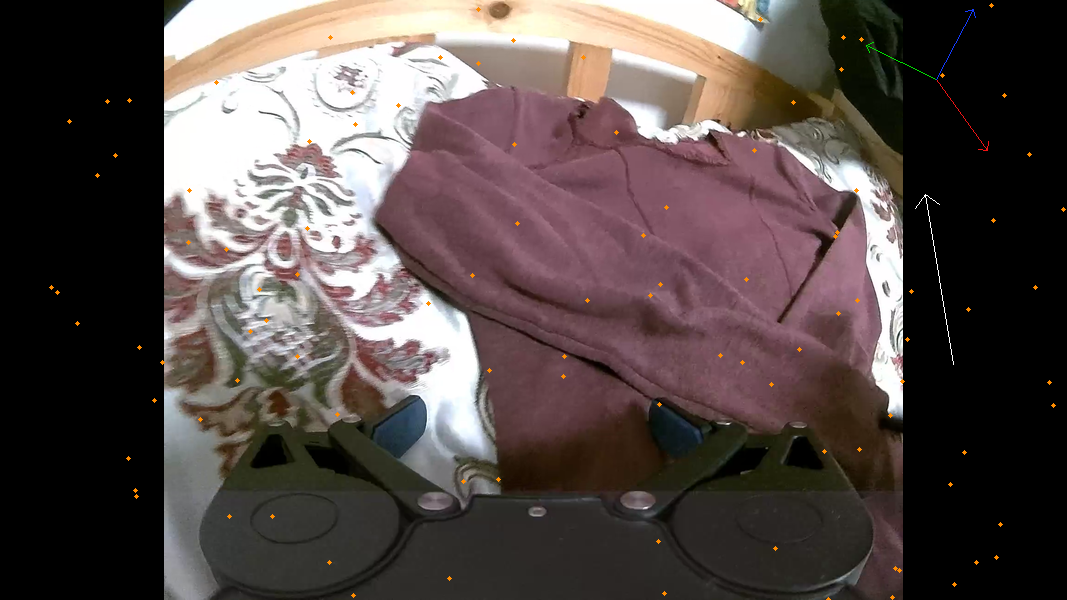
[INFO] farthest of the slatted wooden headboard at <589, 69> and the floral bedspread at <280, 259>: The slatted wooden headboard.
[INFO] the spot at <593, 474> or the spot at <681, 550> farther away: The spot at <593, 474>.
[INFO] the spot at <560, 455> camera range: 14 cm.
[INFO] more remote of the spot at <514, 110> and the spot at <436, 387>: The spot at <514, 110>.
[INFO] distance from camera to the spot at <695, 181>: 26 cm.
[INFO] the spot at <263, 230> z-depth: 13 cm.
